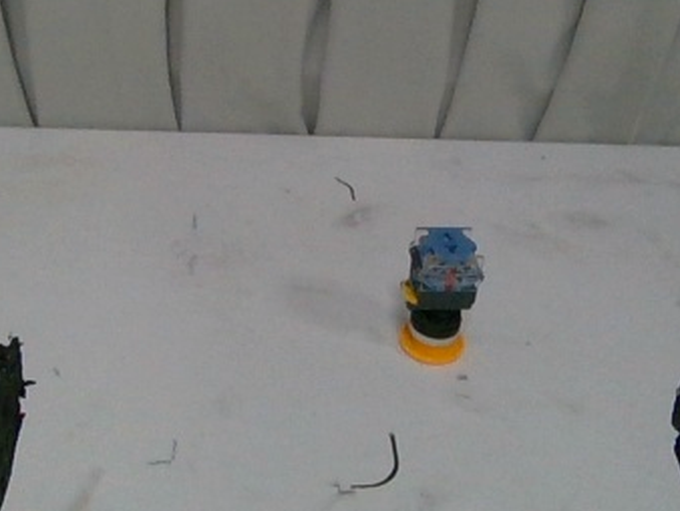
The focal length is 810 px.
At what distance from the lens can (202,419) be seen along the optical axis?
43.1 centimetres

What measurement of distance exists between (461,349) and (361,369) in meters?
0.062

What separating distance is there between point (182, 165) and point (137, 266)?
0.444 ft

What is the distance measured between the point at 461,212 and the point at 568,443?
0.220 metres

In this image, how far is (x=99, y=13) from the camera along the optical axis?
0.592 metres

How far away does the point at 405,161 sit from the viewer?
0.672 m

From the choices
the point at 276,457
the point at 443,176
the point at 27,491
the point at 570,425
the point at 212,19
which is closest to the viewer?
the point at 27,491

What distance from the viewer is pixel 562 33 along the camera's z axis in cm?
64.7

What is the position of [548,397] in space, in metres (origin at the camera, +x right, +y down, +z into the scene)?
(0.116, 0.079, 0.473)

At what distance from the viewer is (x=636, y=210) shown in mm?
645

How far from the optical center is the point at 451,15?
24.62 inches

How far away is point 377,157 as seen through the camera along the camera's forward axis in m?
0.675

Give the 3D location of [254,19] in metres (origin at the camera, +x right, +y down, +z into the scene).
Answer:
(-0.067, -0.184, 0.611)

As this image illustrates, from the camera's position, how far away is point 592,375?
0.490m

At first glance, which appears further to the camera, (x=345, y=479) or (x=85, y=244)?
(x=85, y=244)

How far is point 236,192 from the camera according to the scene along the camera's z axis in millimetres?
616

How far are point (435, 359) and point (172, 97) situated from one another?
0.323 meters

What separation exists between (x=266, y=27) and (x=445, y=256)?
27.4 cm

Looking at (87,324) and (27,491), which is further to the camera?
(87,324)

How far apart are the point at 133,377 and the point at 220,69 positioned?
29.0 cm

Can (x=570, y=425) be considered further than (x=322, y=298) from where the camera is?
No

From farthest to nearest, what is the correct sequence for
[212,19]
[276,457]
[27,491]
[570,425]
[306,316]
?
[212,19]
[306,316]
[570,425]
[276,457]
[27,491]

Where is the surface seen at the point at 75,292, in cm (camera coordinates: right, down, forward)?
(-16.9, 2.4, 50.4)
